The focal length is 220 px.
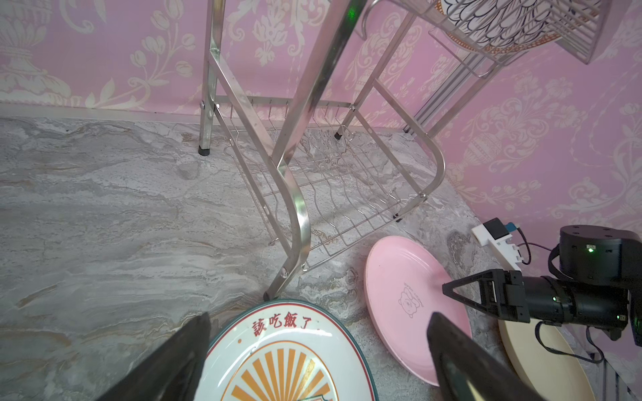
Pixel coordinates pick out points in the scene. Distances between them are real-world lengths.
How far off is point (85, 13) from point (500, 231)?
0.628 metres

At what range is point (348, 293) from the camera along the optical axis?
1.080 feet

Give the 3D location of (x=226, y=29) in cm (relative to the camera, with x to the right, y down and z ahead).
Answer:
(-13.4, -22.8, 32.8)

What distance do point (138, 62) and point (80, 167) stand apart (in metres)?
0.152

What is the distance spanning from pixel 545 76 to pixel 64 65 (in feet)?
3.049

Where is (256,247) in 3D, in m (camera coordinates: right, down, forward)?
(-0.084, 0.064, 0.305)

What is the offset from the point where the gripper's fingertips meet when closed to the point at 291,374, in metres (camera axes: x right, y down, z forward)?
(-0.029, 0.126, 0.146)

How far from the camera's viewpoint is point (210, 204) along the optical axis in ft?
1.014

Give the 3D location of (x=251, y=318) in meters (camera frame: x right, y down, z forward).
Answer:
(-0.071, 0.121, 0.239)

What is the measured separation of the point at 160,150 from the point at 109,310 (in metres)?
0.198

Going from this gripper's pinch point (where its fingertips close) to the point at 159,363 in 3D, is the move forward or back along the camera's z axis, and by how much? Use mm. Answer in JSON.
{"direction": "back", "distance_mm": 28}

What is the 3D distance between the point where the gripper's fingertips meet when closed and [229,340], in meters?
0.174

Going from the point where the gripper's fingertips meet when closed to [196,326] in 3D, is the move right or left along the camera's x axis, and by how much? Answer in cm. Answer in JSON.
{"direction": "left", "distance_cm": 4.5}

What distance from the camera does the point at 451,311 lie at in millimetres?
390

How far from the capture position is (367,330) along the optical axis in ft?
1.022

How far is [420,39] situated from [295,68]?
1.018 feet

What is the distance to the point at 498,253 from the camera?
1.235 feet

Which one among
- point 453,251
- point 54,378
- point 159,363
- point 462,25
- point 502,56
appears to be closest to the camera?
point 159,363

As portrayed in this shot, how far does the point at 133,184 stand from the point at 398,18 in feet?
1.730

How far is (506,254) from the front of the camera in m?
0.368

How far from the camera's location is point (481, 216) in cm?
70.0

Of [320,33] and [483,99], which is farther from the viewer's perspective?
[483,99]

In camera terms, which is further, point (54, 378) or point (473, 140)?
point (473, 140)

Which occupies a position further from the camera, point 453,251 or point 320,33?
point 453,251

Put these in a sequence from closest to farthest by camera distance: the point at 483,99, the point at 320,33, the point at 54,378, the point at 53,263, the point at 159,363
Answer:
the point at 159,363 < the point at 320,33 < the point at 54,378 < the point at 53,263 < the point at 483,99

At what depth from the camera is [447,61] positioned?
2.049 feet

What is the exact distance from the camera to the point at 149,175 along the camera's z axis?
0.293 metres
